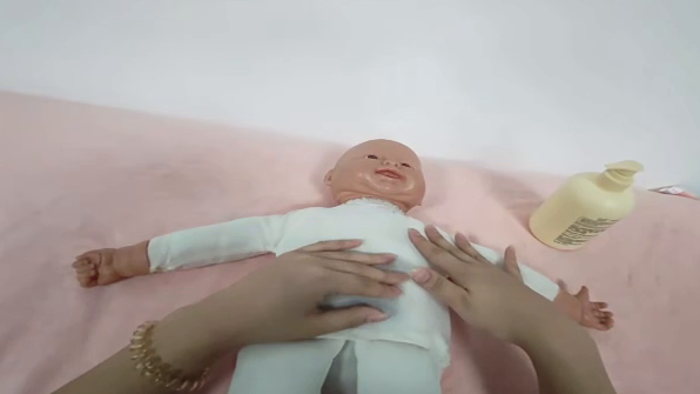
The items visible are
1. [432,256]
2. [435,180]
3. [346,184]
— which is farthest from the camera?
[435,180]

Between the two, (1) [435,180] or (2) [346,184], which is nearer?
(2) [346,184]

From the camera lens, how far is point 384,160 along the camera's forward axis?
15.95 inches

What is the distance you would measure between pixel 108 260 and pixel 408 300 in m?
0.27

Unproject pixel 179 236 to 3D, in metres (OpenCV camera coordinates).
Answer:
(-0.153, 0.044, 0.369)

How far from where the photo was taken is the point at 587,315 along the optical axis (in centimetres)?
37.7

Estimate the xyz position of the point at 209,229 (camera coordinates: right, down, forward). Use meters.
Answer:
(-0.128, 0.037, 0.371)

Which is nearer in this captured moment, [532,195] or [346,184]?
[346,184]

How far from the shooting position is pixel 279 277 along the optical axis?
11.30 inches

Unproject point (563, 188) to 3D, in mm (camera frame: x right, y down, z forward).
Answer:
(244, -13, 409)

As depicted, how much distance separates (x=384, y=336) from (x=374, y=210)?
14.9 cm

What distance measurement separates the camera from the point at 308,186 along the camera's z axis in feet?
1.63

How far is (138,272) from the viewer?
36.9 centimetres

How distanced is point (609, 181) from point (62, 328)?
1.707 feet

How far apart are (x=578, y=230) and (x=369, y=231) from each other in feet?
0.80

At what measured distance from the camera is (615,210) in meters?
0.38

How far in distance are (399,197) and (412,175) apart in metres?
0.04

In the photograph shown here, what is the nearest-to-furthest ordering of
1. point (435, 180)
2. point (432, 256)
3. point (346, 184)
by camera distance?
point (432, 256) < point (346, 184) < point (435, 180)

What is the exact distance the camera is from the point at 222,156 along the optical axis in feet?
1.68

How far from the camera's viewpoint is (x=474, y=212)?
1.632 ft

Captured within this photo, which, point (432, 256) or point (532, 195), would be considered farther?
point (532, 195)

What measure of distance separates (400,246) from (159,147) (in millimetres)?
364

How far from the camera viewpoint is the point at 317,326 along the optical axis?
29.5cm
